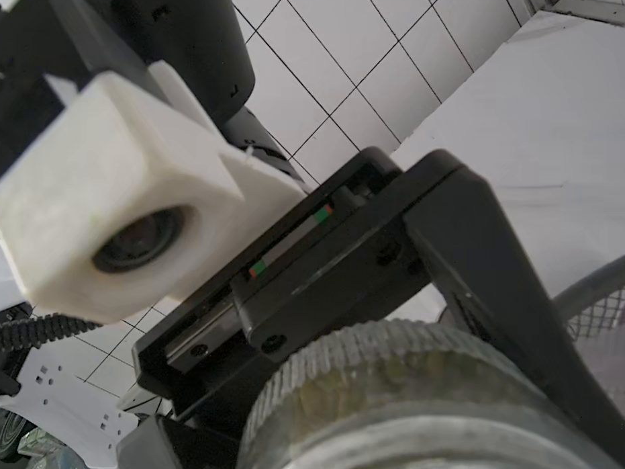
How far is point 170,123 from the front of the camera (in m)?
0.075

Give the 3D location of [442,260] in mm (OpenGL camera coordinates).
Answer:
(31, -6, -120)

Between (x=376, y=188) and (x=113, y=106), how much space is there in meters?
0.090

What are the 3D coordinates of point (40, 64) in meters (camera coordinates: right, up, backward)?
(-0.045, 0.026, -0.070)

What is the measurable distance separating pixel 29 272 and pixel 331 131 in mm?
711

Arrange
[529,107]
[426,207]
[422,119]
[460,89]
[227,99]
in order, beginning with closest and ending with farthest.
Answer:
[426,207], [227,99], [529,107], [460,89], [422,119]

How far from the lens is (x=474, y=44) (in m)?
0.753

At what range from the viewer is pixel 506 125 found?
0.626 m

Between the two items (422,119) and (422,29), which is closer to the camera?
(422,29)

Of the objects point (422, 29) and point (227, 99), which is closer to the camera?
point (227, 99)

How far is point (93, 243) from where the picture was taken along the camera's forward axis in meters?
0.066

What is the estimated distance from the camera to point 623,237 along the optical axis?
45.5 cm

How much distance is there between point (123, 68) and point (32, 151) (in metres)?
0.022

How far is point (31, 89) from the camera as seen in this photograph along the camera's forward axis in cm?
7.0

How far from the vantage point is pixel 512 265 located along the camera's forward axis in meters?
0.115

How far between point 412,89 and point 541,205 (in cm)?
31.1

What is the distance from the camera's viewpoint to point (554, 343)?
10.7 cm

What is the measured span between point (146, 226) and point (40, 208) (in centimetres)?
1.7

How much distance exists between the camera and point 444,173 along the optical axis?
0.129 meters

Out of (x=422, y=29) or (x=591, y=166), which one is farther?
(x=422, y=29)

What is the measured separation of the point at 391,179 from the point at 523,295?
46 mm

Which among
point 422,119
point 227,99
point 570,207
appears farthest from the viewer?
point 422,119

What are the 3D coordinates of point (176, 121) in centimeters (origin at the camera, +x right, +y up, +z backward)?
(-2.5, 1.9, -7.9)
